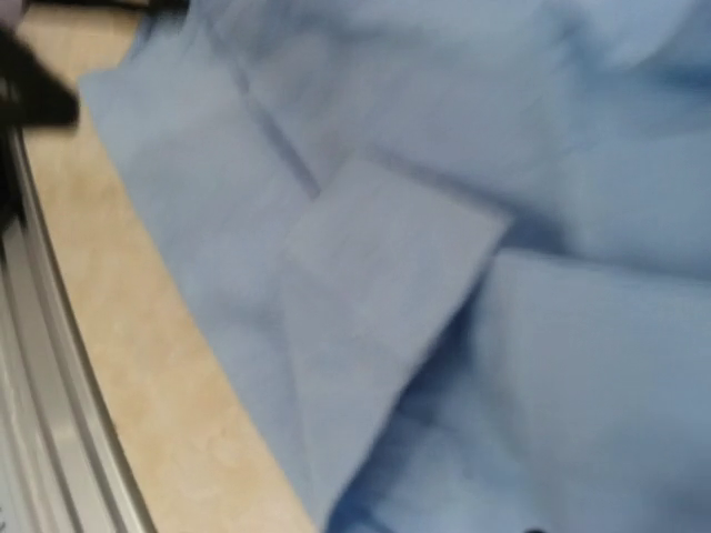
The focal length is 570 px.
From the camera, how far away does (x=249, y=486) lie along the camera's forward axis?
22.8cm

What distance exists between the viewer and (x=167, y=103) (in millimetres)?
328

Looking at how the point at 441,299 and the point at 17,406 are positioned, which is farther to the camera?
the point at 17,406

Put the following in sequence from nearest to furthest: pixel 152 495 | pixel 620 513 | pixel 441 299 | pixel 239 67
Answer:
pixel 620 513
pixel 441 299
pixel 152 495
pixel 239 67

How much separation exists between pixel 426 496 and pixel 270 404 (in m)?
0.076

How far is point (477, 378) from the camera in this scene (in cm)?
19.0

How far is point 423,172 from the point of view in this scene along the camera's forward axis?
23.2 cm

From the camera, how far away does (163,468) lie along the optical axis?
252 millimetres

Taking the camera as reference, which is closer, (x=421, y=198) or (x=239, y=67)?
(x=421, y=198)

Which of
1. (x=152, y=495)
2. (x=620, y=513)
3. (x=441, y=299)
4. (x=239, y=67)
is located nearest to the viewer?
(x=620, y=513)

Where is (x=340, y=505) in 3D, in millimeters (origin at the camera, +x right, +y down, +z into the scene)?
(-3, 84, 191)

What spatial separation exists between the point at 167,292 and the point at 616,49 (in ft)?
0.761

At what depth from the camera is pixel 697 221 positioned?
15.6 centimetres

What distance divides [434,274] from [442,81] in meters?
0.096

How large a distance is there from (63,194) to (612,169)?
1.122 ft

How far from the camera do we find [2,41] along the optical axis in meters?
0.129

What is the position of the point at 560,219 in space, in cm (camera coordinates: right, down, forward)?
(7.6, -1.7, 19.7)

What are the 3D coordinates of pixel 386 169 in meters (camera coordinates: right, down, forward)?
(0.015, -0.041, 0.236)

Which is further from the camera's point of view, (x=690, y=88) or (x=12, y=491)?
(x=12, y=491)

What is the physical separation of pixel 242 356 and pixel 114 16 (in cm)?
15.3

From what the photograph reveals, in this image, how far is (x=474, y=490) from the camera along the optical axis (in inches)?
7.09

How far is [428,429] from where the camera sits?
0.639ft

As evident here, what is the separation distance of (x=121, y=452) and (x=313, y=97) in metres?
0.204
